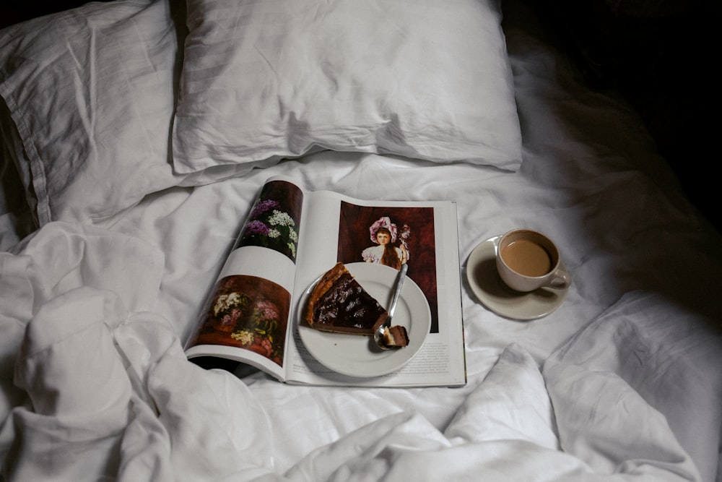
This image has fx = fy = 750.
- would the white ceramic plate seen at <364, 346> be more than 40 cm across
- nope
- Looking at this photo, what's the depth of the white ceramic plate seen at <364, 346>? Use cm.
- Maybe 104.9 cm.
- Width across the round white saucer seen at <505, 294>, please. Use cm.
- I'd say 14.4 cm.
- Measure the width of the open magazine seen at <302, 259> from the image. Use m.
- 0.370 m, roughly.
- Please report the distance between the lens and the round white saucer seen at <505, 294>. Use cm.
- About 111.3 cm.
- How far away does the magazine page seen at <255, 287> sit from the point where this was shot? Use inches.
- Its depth is about 42.1 in.
